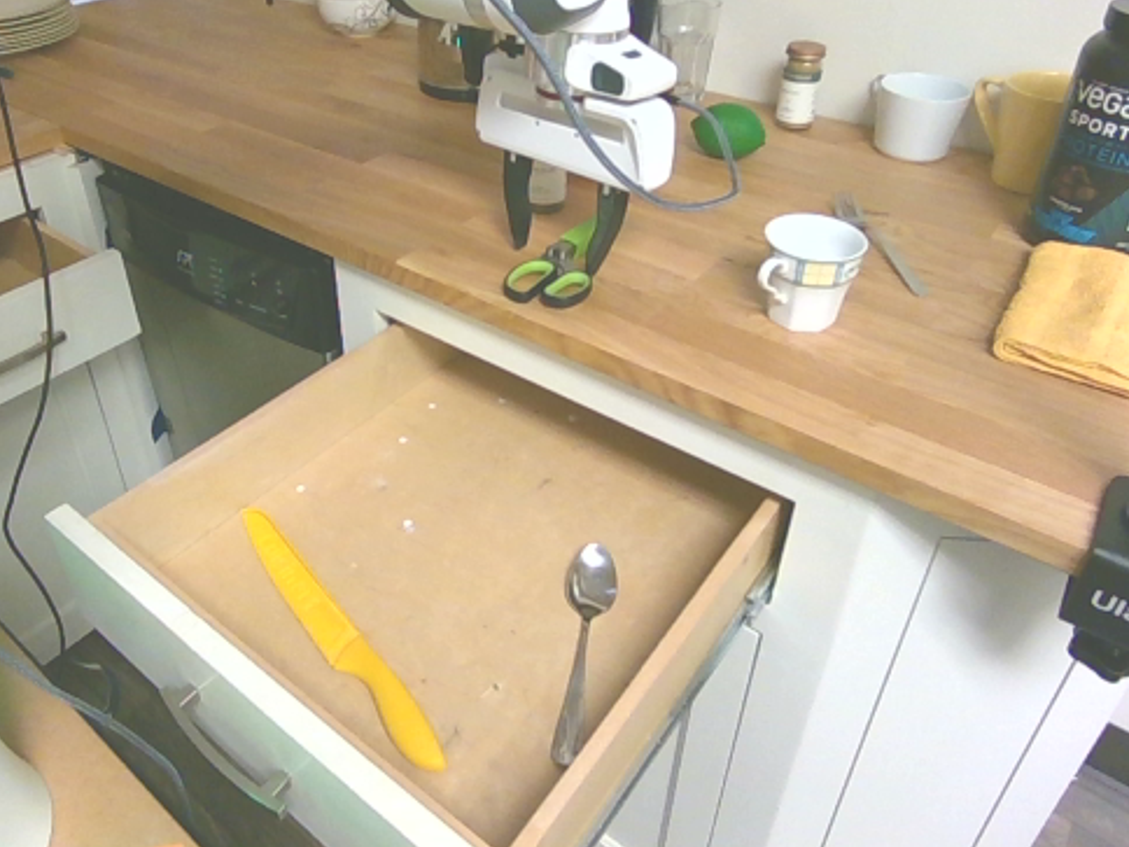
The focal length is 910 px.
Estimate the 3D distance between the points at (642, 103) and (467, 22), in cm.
15.4
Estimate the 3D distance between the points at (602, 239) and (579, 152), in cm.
8.1
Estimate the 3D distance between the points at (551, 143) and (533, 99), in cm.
4.3
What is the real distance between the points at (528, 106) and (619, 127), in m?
0.100
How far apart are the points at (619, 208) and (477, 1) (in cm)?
23.6
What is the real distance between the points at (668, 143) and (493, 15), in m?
0.187
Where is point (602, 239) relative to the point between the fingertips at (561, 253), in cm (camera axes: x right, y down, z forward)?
3.2, -0.9, -5.5
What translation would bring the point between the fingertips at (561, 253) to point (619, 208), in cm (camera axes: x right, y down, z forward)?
4.5, -3.6, -6.3
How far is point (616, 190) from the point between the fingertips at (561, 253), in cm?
10.6
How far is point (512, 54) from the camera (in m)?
0.826
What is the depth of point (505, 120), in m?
0.837
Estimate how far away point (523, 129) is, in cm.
82.5
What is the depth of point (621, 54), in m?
0.733
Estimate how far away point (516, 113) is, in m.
0.824
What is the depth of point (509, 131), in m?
0.838
